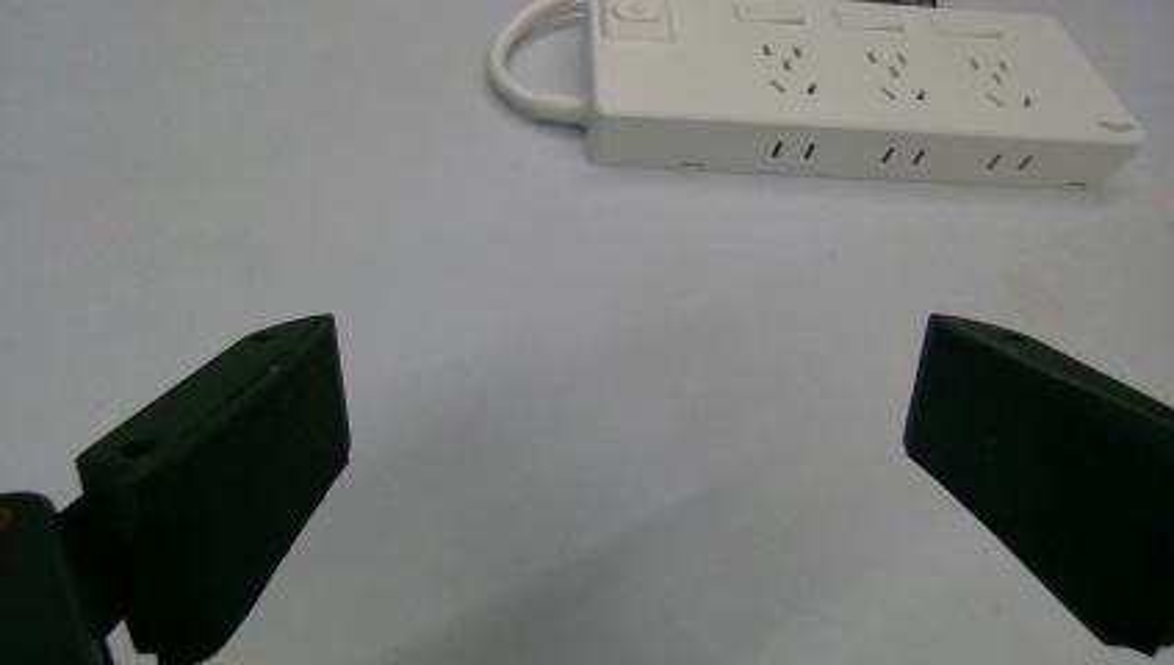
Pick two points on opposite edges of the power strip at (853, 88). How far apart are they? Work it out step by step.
Real size ≈ 25.3 cm
Edge pixels: (487, 69), (1121, 102)
Size in pixels = √((1121 − 487)² + (102 − 69)²) = 635 px
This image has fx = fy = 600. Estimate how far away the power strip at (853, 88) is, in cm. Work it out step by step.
Depth = focal length × real size ÷ size in pixels = 600 × 25.3 ÷ 635 = 23.9 cm
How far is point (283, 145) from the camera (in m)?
0.223
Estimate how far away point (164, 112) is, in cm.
22.7
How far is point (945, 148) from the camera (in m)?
0.226
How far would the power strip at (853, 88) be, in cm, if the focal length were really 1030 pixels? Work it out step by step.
Depth = focal length × real size ÷ size in pixels = 1030 × 25.3 ÷ 635 = 41.0 cm
